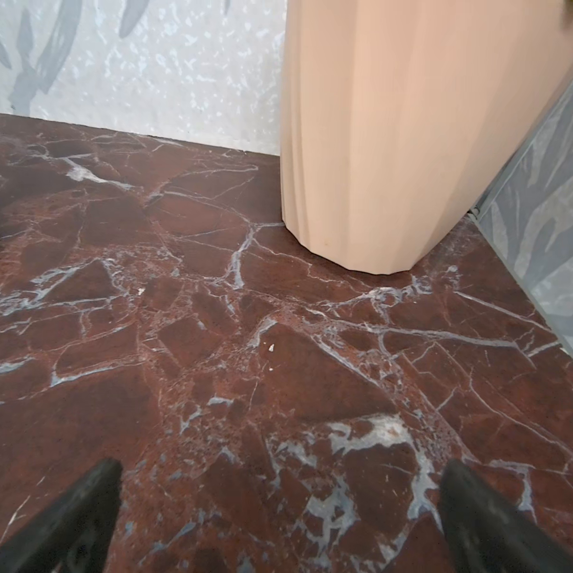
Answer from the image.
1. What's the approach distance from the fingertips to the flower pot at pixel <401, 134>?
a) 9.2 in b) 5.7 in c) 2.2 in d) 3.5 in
b
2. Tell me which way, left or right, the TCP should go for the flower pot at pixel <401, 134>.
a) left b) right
b
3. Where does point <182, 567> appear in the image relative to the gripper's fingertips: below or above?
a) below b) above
a
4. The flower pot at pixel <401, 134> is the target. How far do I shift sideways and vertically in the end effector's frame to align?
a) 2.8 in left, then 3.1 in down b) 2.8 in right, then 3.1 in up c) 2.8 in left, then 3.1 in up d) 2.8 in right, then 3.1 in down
b
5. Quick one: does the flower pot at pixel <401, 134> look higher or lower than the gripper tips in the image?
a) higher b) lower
a
